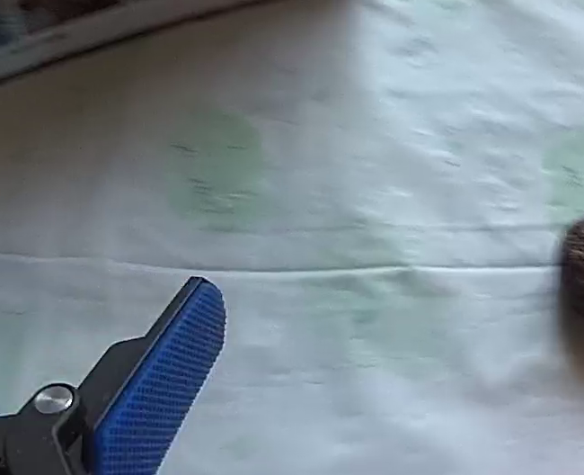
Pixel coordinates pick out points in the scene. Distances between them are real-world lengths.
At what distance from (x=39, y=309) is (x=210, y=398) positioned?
0.256 feet

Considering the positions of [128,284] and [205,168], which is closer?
[128,284]

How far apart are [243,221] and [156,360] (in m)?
0.12

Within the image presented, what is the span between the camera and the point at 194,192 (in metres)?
0.22

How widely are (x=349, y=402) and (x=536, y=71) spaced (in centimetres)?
17.1

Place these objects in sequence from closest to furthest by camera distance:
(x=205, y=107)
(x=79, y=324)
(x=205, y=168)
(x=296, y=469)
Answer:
1. (x=296, y=469)
2. (x=79, y=324)
3. (x=205, y=168)
4. (x=205, y=107)

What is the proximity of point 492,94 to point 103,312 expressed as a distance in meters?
0.18

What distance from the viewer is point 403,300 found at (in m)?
0.18

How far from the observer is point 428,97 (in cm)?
22.8

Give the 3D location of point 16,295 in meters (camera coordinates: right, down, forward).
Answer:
(-0.111, 0.027, 0.201)

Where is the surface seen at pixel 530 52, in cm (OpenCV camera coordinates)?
(11.3, -8.7, 23.5)

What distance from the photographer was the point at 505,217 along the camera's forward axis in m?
0.19

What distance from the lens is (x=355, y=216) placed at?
0.20 meters

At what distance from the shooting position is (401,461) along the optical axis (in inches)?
5.93

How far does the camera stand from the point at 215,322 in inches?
4.59

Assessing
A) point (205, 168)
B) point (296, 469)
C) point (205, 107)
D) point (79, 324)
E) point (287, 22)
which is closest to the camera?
point (296, 469)

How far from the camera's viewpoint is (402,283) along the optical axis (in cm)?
18.2

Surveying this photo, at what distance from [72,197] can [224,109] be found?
0.257 ft

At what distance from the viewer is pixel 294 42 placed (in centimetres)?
26.1

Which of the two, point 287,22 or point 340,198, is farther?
point 287,22

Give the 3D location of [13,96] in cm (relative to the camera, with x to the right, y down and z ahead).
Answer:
(-15.8, -6.7, 27.1)

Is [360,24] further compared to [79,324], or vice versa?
[360,24]

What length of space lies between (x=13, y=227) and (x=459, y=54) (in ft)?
0.72
